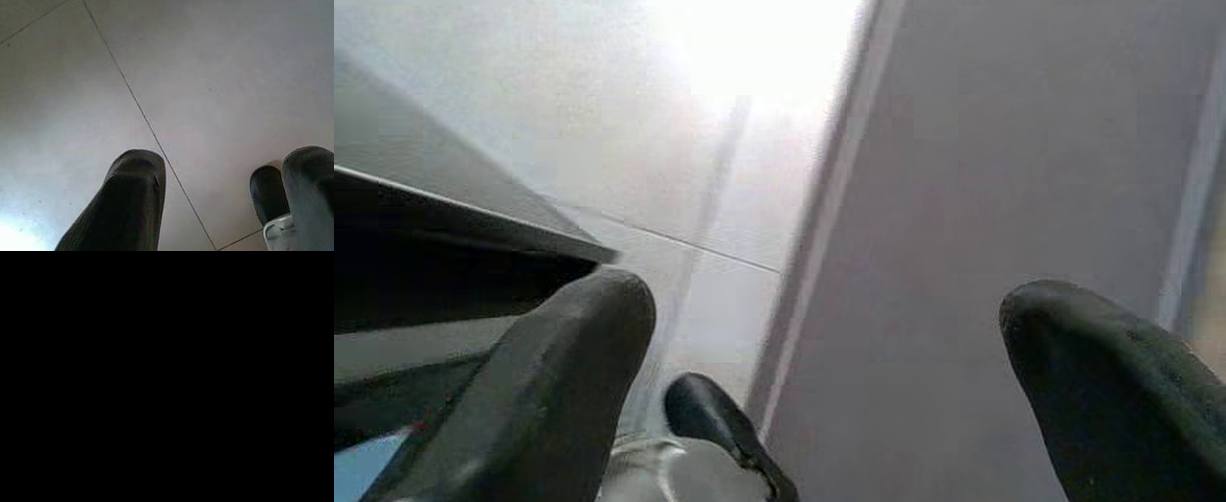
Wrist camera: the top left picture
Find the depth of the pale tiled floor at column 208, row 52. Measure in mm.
660
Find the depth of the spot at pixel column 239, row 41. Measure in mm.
646
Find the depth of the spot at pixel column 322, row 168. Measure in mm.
80
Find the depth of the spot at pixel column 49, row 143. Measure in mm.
740
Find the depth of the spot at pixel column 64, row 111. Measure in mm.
731
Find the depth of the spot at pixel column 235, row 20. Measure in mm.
648
